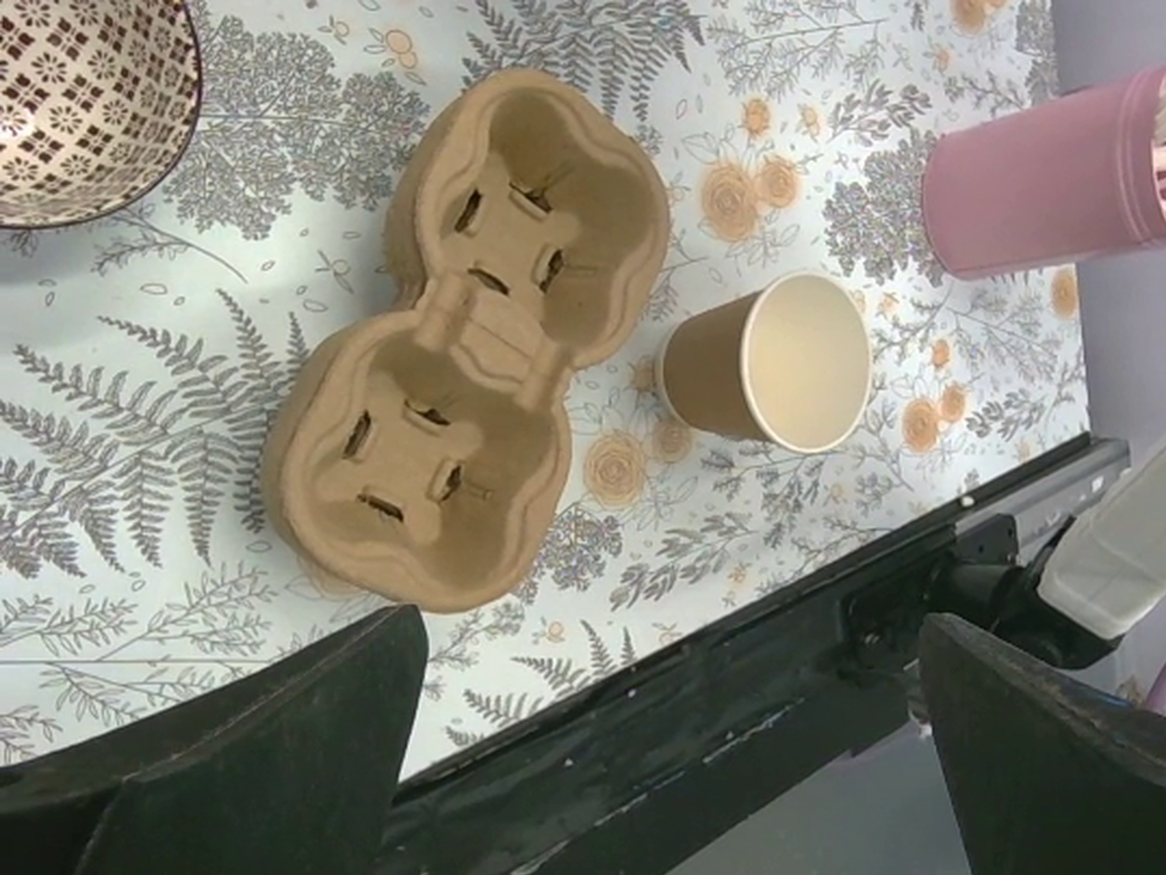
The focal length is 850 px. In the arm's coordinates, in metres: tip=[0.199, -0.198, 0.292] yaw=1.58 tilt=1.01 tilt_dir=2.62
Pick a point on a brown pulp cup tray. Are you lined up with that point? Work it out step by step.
Brown pulp cup tray: at (421, 449)
Spot straight below the gripper: (329, 552)
Error right in the image ≈ 0.050 m
Error up in the image ≈ 0.040 m
Image right, in the arm's axes = (cos(yaw), sin(yaw)) = (cos(1.58), sin(1.58)) = (-0.009, 1.000)
Image up, in the arm's axes = (-sin(yaw), cos(yaw)) = (-1.000, -0.009)
Move = error right * image right + error up * image up = 0.050 * (-0.009, 1.000) + 0.040 * (-1.000, -0.009) = (-0.040, 0.050) m
New position = tip + move = (0.199, -0.198) + (-0.040, 0.050) = (0.159, -0.148) m
Length of the move = sqrt((-0.040)^2 + 0.050^2) = 0.064 m
Lined up (within 0.02 m)? 0.064 >= 0.02, so no
